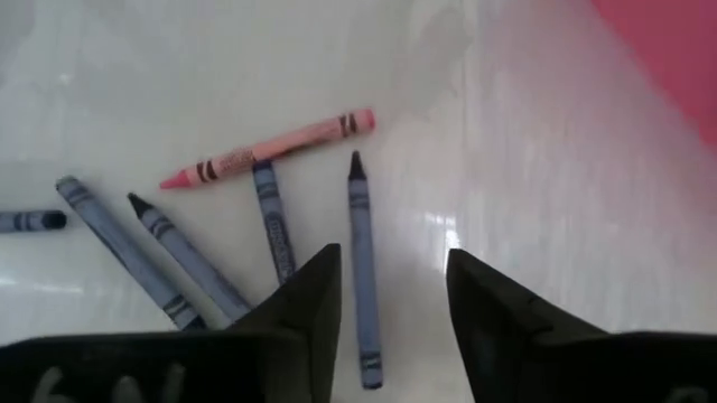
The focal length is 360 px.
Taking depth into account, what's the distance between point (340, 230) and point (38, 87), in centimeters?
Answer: 15.3
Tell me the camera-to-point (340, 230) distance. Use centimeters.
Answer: 14.9
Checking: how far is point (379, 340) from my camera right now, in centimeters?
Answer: 13.8
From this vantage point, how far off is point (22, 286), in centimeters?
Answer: 14.9
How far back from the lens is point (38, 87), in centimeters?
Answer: 16.3
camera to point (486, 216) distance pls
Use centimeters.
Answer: 15.0
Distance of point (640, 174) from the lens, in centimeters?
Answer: 15.6
